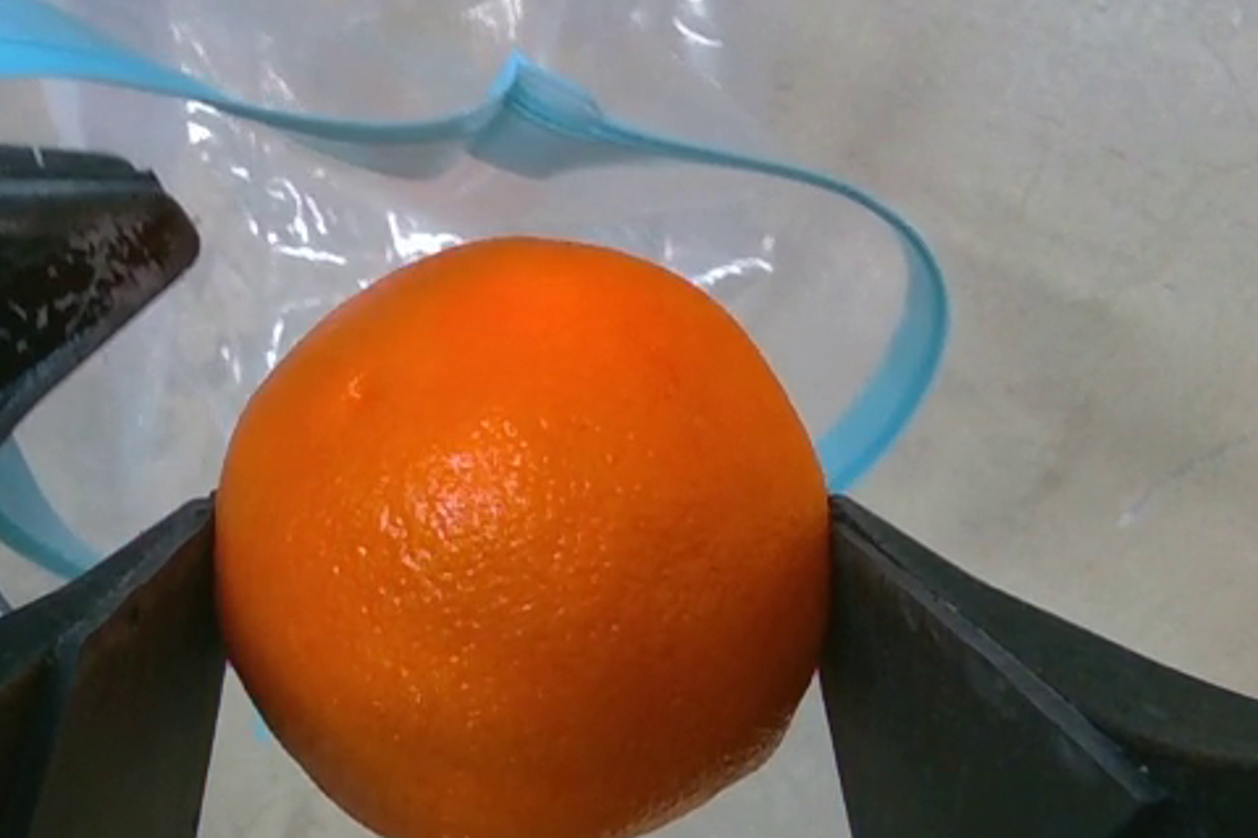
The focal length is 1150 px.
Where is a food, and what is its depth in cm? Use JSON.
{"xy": [521, 495], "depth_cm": 11.4}
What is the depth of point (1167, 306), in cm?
23.2
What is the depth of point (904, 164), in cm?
26.4
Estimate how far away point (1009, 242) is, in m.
0.25
